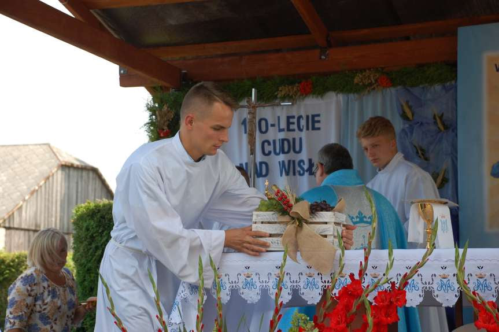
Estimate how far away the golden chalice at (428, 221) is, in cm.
364.1
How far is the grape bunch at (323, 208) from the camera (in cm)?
339.1
